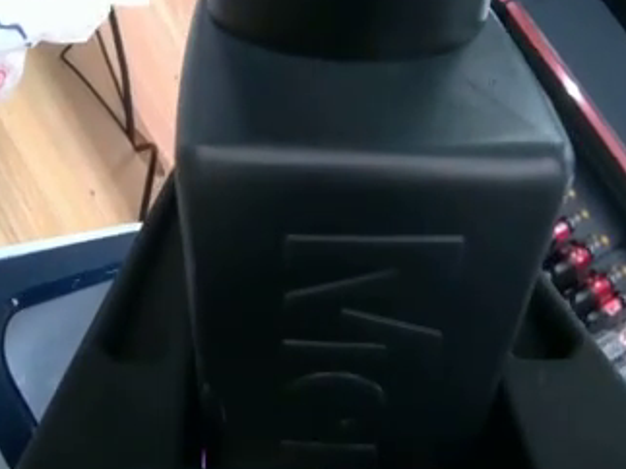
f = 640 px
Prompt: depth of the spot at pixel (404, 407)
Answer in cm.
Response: 7.5 centimeters

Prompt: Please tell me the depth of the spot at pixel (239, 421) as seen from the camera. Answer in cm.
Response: 7.6 centimeters

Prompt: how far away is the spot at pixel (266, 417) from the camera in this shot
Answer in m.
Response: 0.076 meters

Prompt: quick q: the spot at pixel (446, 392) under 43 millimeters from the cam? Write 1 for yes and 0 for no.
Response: 0

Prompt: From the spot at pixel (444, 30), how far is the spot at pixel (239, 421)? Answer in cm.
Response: 4.9 centimeters

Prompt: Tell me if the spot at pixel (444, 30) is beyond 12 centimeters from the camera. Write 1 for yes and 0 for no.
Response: 0

